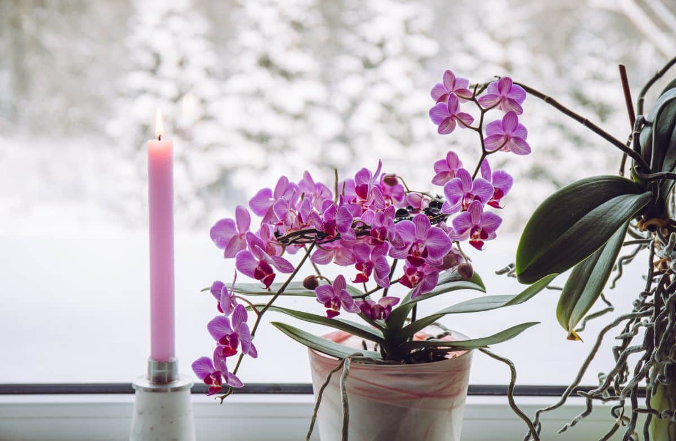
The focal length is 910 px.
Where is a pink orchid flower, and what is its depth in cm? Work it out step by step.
Pixel: (420, 241)
Endpoints: (399, 238), (450, 246)
Apparent size = sqrt((450 - 399)**2 + (246 - 238)**2) = 52 px
True size ~ 4.3 cm
Depth = focal length * true size / apparent size = 910 * 4.3 / 52 = 75.2 cm
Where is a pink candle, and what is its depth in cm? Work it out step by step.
Pixel: (160, 245)
Endpoints: (158, 109), (162, 360)
Apparent size = sqrt((162 - 158)**2 + (360 - 109)**2) = 251 px
True size ~ 23.9 cm
Depth = focal length * true size / apparent size = 910 * 23.9 / 251 = 86.6 cm
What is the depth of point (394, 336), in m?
0.807
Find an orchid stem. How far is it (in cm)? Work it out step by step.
Pixel: (588, 124)
Endpoints: (515, 82), (649, 166)
Apparent size = sqrt((649 - 515)**2 + (166 - 82)**2) = 158 px
True size ~ 13.8 cm
Depth = focal length * true size / apparent size = 910 * 13.8 / 158 = 79.5 cm
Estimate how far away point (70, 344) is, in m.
1.157
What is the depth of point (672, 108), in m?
0.813
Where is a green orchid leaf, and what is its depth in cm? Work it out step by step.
Pixel: (476, 306)
Endpoints: (396, 333), (556, 275)
Apparent size = sqrt((556 - 396)**2 + (333 - 275)**2) = 170 px
True size ~ 14.9 cm
Depth = focal length * true size / apparent size = 910 * 14.9 / 170 = 79.8 cm
